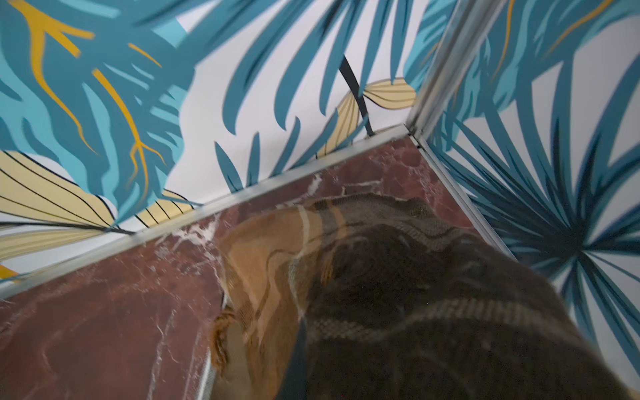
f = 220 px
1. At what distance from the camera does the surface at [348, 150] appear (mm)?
around 400 millimetres
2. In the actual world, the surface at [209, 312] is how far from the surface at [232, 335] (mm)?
around 72 millimetres
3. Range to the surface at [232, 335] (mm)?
around 243 millimetres
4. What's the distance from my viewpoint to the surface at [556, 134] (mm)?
around 254 millimetres
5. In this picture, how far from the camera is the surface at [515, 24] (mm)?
around 255 millimetres
